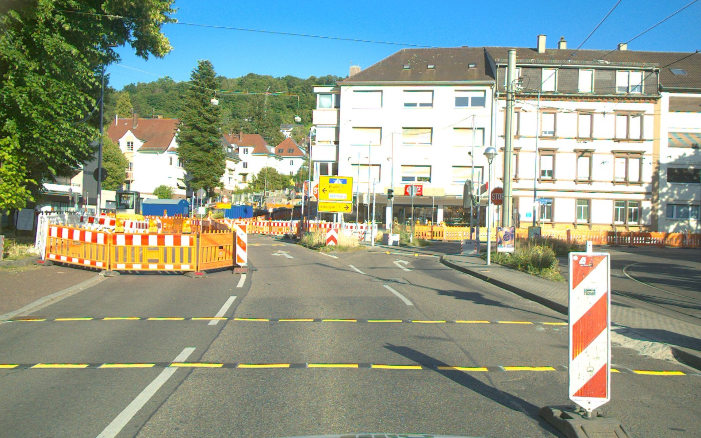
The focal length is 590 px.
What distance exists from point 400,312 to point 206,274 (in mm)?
6918

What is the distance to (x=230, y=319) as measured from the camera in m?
8.87

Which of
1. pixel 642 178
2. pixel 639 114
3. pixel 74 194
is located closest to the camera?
pixel 639 114

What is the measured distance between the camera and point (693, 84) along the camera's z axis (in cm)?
4760

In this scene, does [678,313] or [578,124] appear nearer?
[678,313]

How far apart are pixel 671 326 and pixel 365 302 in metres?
4.85

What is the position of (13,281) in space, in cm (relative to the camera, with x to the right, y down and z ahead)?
(-734, 136, 1261)

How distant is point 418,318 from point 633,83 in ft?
151

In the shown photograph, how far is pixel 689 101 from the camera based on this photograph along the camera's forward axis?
4777cm

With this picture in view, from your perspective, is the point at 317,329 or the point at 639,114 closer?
the point at 317,329

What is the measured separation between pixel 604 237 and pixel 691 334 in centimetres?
3596

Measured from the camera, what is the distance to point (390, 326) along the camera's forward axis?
8391mm

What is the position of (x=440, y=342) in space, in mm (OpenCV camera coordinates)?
(1060, 1532, 7433)

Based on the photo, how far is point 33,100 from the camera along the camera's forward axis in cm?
1632

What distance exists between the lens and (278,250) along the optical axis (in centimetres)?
2609

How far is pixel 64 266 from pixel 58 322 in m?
8.35

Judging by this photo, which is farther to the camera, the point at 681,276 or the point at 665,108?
the point at 665,108

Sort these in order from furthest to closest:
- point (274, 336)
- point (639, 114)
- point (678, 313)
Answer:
1. point (639, 114)
2. point (678, 313)
3. point (274, 336)

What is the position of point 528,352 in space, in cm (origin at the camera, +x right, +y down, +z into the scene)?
(202, 153, 692)

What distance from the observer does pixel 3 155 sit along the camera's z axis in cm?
1619

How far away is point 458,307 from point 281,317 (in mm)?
3193

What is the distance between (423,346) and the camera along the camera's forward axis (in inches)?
278

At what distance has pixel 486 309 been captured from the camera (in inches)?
403
